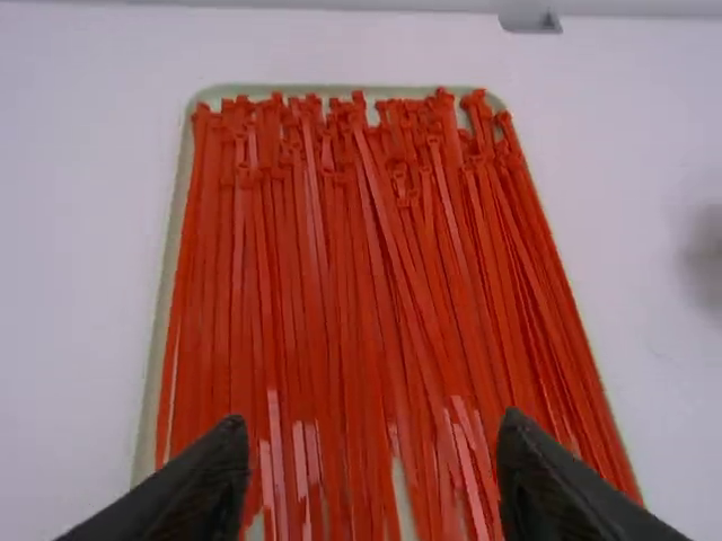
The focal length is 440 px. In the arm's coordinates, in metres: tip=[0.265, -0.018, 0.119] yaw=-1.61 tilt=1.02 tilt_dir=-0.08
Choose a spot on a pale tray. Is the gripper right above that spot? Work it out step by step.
Pale tray: pixel (173, 266)
Where the gripper would land: (352, 502)
Offset right in the picture: about -0.116 m
Offset up in the picture: about 0.133 m
Picture right, in the arm's axes = (cos(yaw), sin(yaw)) = (cos(-1.61), sin(-1.61)) = (-0.039, -0.999)
Picture up, in the arm's axes = (-sin(yaw), cos(yaw)) = (0.999, -0.039)
Move = offset right * picture right + offset up * picture up = -0.116 * (-0.039, -0.999) + 0.133 * (0.999, -0.039) = (0.137, 0.111) m
Goal = tip + move = (0.265, -0.018) + (0.137, 0.111) = (0.402, 0.093) m
Distance to move = sqrt(0.137^2 + 0.111^2) = 0.176 m
Lined up (within 0.02 m)? 0.176 >= 0.02, so no
